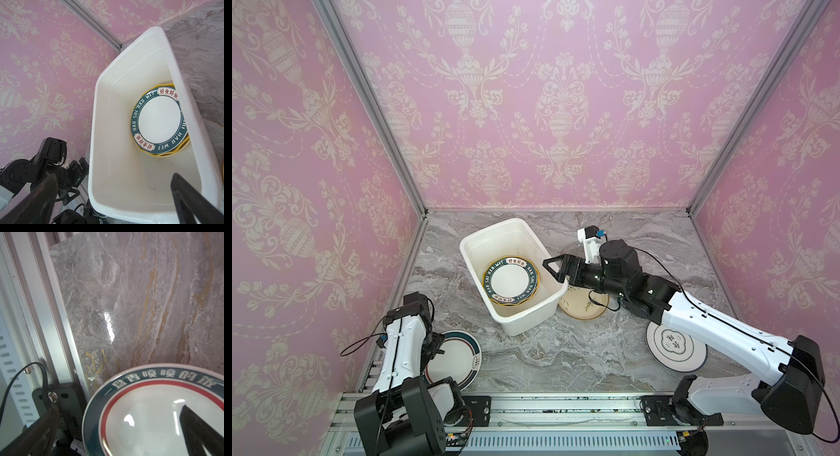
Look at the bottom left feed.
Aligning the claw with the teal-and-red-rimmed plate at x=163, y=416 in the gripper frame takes 4.6 cm right and 3.0 cm down.
